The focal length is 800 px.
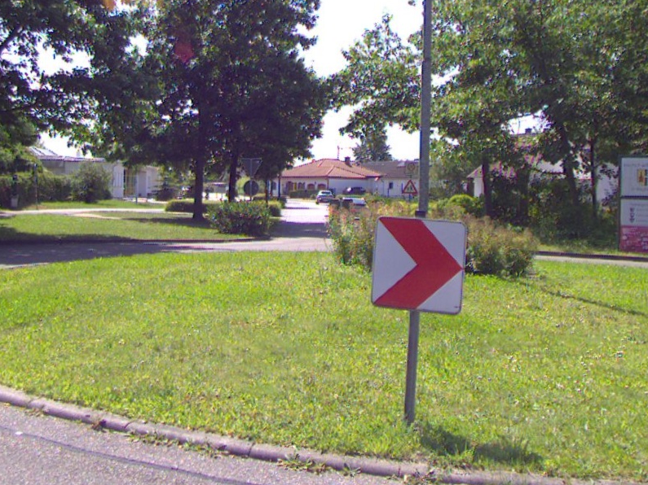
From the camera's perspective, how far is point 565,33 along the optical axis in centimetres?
3430

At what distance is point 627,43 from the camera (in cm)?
2714

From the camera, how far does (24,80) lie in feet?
65.3

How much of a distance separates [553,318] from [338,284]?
225cm

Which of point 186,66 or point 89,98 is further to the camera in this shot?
point 186,66

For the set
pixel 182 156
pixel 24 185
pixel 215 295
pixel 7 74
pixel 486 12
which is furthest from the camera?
pixel 24 185

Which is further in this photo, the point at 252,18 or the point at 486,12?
the point at 252,18

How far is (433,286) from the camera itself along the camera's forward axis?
474 centimetres

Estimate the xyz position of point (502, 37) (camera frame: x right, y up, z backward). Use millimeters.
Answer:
(6723, 7589, -31562)

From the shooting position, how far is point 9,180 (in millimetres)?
43996

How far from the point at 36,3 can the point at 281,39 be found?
76.6ft

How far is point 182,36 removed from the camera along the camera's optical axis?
111 feet

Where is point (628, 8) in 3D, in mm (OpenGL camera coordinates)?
(8524, 6423, -23796)

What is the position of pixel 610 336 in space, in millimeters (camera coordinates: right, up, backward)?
(2390, -751, -7342)

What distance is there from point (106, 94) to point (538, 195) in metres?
18.1

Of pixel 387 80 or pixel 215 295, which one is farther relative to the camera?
pixel 387 80

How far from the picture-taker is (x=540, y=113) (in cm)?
3213

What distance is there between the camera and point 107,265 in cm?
1117

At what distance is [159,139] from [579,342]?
29.0m

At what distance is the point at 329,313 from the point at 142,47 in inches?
1190

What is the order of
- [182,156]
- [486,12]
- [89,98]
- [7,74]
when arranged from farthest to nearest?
[182,156] → [486,12] → [89,98] → [7,74]

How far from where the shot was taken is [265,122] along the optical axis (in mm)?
32495

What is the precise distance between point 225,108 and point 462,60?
10164 mm
